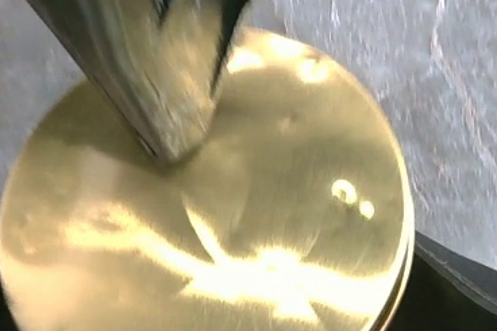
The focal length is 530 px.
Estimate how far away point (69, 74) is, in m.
0.202
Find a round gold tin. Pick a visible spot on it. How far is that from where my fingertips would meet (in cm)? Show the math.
Where the fingertips would meet: pixel (208, 226), depth ≈ 14.9 cm
Round gold tin: pixel (207, 253), depth ≈ 9.5 cm
Forward = object depth − fingertip depth = 9.5 − 14.9 = -5.4 cm
Right of the fingertips ≈ 0.0 cm
Down from the fingertips ≈ -0.2 cm
Distance = √(forward² + right² + down²) = √((-5.4)² + 0.0² + (-0.2)²) = 5.4 cm
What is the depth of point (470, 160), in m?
0.179
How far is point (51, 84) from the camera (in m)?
0.201
